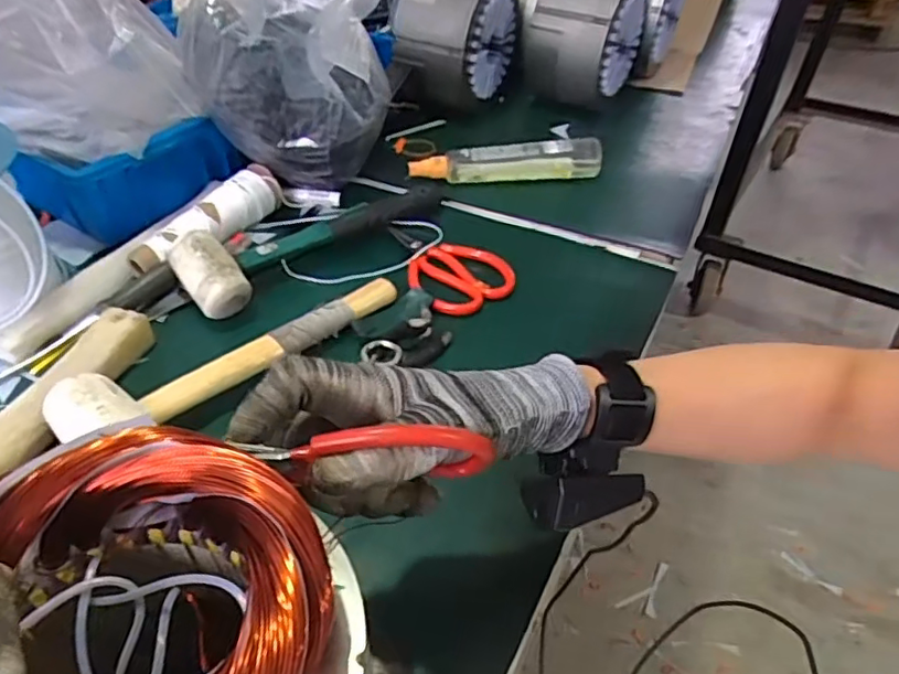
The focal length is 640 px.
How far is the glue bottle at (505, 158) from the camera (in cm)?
71.9
